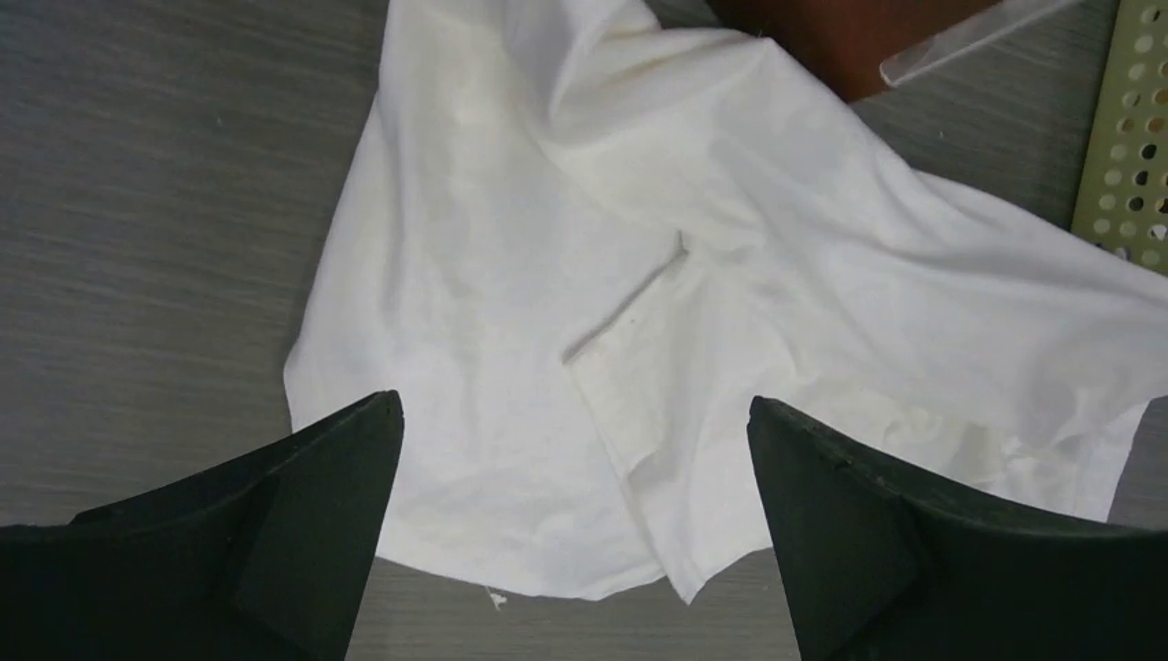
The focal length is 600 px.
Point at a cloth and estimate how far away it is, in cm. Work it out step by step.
Pixel: (638, 247)
Edges: (669, 578), (813, 79)
Span in the image = √((813 - 669)² + (578 - 79)²) = 519 px
Actual span ≈ 30.5 cm
Depth = focal length · actual span / span in the image = 600 · 30.5 / 519 = 35.3 cm
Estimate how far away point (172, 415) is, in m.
0.30
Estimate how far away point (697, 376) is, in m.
0.35
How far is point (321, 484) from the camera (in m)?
0.10
